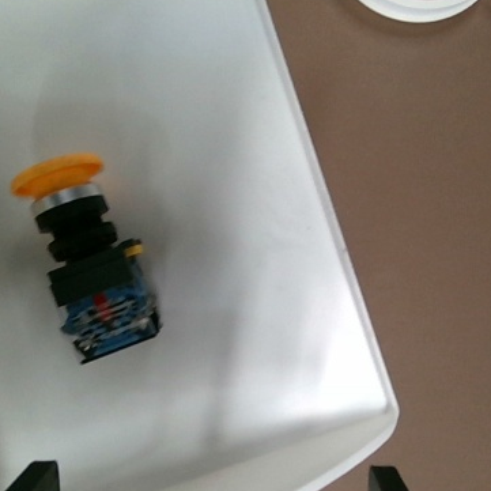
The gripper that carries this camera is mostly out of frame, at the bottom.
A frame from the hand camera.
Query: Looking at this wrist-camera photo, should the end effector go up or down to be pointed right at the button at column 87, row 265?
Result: up
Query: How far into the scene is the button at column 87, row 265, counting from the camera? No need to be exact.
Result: 21 cm
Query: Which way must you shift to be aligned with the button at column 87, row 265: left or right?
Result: left
